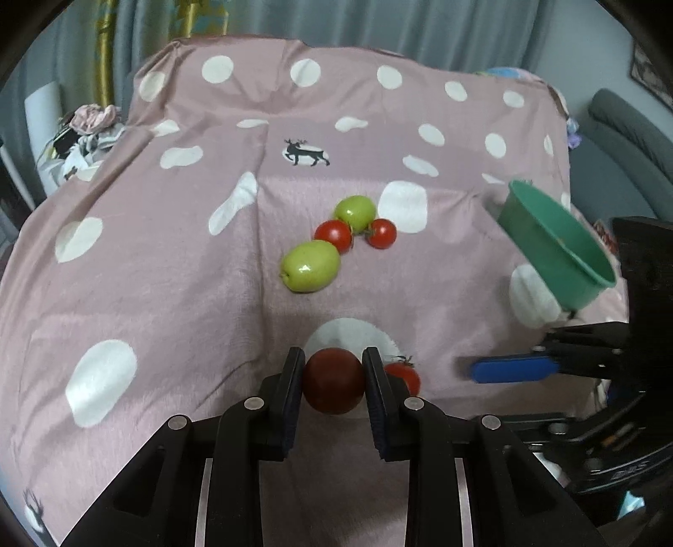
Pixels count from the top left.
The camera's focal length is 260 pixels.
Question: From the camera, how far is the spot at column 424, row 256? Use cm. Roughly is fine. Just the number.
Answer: 25

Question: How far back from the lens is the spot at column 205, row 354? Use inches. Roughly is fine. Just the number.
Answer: 5

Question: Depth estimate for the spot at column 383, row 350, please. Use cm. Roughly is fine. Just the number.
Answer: 17

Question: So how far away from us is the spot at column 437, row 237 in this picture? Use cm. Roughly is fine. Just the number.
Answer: 27

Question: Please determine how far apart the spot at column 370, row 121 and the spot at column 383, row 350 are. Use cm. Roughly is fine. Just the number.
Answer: 50

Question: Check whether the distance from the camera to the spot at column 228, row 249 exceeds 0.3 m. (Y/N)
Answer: N.

